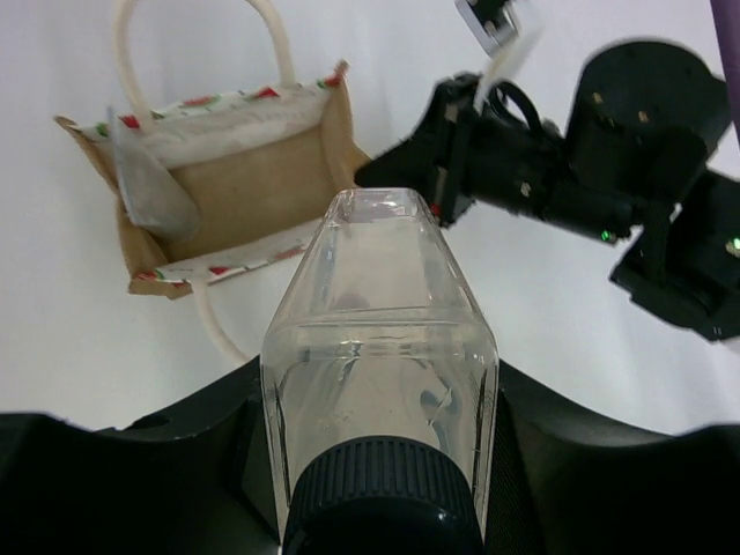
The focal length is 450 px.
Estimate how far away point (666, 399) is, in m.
0.569
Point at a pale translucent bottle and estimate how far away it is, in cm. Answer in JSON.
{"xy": [348, 364], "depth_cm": 9.6}
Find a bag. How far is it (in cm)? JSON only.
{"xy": [260, 158], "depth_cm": 49.0}
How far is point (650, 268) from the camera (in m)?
0.245
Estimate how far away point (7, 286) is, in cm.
44.0
